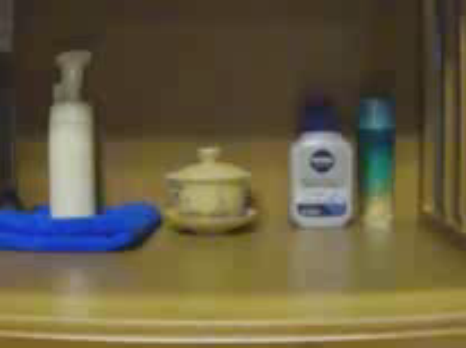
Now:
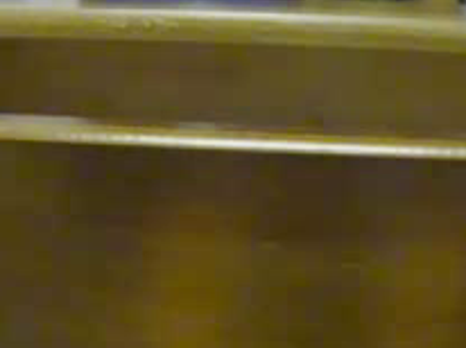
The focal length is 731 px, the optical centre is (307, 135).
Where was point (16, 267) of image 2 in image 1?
out of view
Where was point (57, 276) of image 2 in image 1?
out of view
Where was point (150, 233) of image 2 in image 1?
out of view
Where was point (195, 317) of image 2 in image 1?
out of view
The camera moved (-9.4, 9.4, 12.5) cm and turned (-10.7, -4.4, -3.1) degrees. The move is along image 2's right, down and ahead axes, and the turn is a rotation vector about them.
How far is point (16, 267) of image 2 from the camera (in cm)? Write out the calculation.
In image 1: out of view, so can't triangulate
Estimated depth ≈ 13.3 cm
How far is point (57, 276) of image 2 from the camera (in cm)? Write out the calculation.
In image 1: out of view, so can't triangulate
Estimated depth ≈ 13.4 cm
